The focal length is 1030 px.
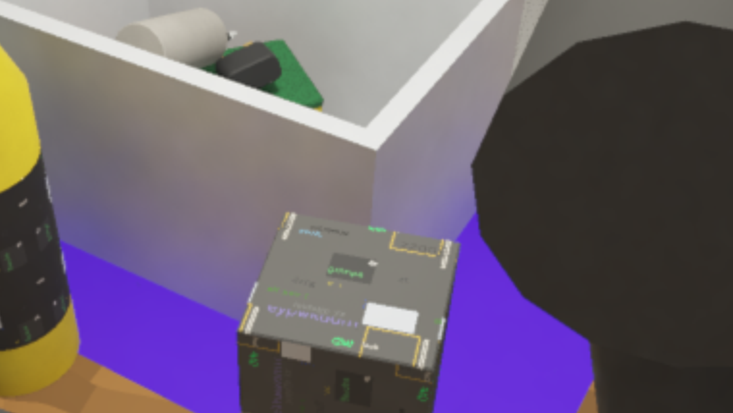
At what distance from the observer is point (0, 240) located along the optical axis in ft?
1.689

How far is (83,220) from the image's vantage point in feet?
2.179

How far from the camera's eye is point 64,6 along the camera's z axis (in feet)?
2.307

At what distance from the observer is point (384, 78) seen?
725mm

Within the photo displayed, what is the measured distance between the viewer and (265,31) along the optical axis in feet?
2.468

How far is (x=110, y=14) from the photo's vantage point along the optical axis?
75.3 centimetres
